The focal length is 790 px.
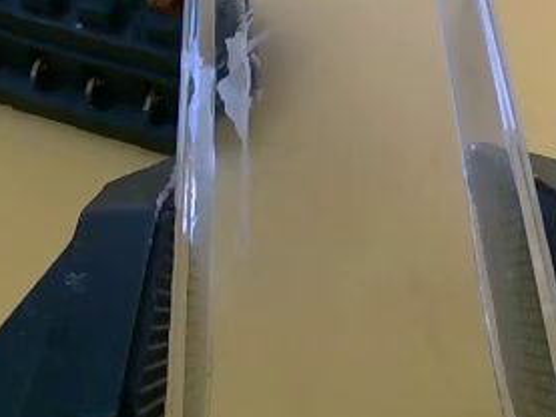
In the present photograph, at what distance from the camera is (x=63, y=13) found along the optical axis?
0.602 feet

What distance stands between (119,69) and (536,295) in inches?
5.08

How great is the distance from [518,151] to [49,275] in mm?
51

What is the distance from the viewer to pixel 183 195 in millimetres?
81

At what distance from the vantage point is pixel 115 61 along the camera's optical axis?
0.598 ft

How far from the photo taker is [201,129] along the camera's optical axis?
0.299 ft

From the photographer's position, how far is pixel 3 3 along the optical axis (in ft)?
0.602

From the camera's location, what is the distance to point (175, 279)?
3.02 inches

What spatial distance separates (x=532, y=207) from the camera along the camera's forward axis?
80 millimetres

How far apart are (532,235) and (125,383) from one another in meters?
0.041

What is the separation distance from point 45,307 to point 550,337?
0.044 m

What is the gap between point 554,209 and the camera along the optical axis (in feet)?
0.262

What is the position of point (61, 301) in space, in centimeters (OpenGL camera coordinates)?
(-1.8, -0.8, -6.8)

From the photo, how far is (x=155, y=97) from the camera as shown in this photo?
18.4 centimetres

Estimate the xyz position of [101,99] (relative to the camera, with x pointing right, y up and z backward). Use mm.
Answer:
(-43, 26, -187)

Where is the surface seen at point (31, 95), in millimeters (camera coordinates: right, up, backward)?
(-61, 28, -190)
